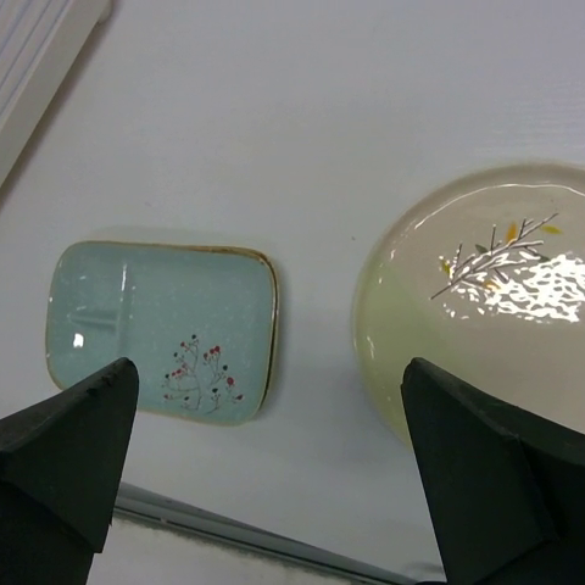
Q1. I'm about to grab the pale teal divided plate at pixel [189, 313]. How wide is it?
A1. about 13.2 centimetres

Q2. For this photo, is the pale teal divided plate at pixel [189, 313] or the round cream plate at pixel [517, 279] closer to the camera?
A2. the round cream plate

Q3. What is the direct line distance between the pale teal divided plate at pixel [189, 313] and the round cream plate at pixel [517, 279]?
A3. about 24.0 centimetres

